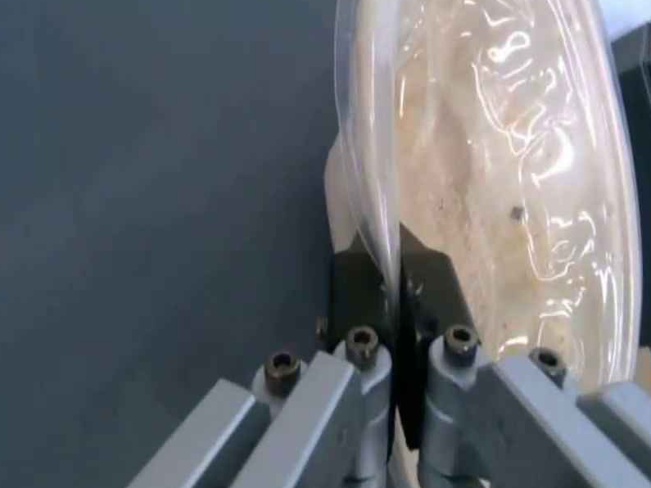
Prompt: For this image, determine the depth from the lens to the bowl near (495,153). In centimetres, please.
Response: 17.3cm

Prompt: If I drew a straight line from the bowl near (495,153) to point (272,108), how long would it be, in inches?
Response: 3.9in

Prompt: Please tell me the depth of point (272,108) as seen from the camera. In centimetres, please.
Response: 16.6cm

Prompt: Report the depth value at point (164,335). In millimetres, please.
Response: 124mm

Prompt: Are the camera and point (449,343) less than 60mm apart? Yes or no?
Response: No

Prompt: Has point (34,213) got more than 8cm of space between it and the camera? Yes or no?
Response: Yes

